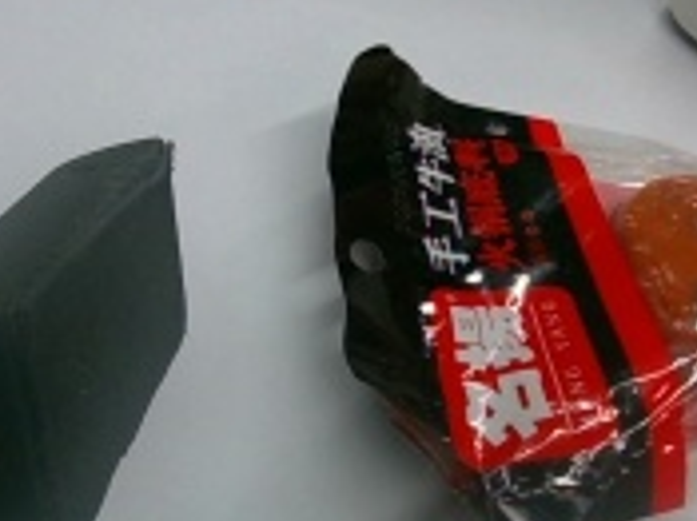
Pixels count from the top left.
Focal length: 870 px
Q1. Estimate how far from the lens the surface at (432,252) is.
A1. 19.1 cm

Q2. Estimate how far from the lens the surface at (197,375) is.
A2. 17.5 cm

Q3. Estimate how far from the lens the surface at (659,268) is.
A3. 18.7 cm

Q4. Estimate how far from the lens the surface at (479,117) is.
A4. 22.5 cm

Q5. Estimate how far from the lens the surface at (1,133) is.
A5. 20.6 cm

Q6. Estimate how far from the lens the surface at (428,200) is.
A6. 20.0 cm

